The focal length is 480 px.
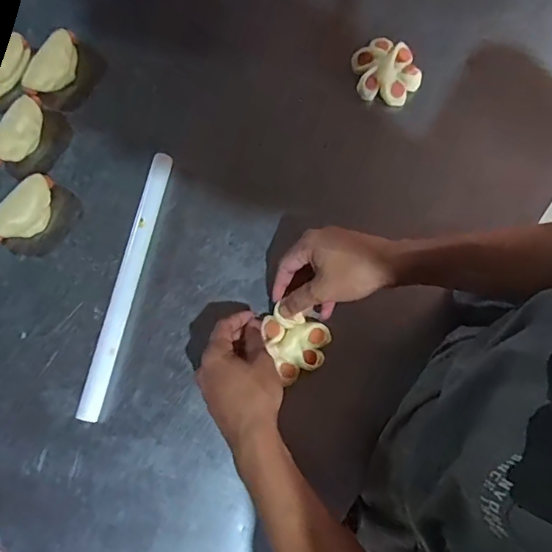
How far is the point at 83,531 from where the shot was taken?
47.5cm

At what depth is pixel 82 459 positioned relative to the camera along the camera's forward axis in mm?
492

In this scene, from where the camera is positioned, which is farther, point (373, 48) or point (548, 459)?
point (373, 48)

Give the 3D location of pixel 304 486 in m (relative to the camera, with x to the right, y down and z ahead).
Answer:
(0.022, 0.159, 0.363)

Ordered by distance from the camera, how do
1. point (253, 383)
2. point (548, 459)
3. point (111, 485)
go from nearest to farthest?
point (548, 459) → point (253, 383) → point (111, 485)

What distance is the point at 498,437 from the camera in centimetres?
31.0

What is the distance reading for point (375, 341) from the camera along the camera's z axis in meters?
0.569

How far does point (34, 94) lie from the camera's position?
0.579 metres

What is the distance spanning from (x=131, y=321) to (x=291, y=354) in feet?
0.571

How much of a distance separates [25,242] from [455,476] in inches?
19.62

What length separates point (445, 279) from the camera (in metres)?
0.407

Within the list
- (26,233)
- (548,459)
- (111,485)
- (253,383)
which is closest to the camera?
(548,459)

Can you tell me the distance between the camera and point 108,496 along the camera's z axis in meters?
0.482

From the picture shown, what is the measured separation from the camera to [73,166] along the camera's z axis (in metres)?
0.562

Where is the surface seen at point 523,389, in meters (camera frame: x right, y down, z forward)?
(0.162, 0.074, 0.313)

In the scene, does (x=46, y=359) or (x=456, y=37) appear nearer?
(x=46, y=359)

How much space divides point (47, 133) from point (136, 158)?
11.1cm

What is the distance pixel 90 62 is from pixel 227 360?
0.433 meters

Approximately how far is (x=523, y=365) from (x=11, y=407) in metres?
0.489

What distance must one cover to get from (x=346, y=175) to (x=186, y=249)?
8.40 inches

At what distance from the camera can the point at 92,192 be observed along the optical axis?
0.559m

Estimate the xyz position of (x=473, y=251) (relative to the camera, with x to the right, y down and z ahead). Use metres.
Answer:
(0.160, -0.020, 0.389)

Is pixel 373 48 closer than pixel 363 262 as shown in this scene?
No
